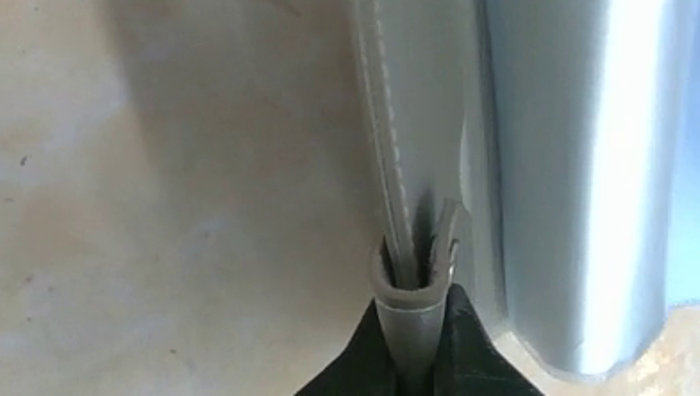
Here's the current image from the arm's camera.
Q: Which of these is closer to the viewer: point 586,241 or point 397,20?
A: point 397,20
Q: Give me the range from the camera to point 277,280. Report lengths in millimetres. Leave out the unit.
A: 165
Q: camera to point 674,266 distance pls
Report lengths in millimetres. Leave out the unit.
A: 173
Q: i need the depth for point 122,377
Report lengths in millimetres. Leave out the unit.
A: 157
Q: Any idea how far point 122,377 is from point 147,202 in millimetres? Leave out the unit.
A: 37
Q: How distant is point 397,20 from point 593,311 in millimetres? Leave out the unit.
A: 81
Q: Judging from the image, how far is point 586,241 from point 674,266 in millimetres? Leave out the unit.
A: 32
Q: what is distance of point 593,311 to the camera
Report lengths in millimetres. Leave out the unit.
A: 163
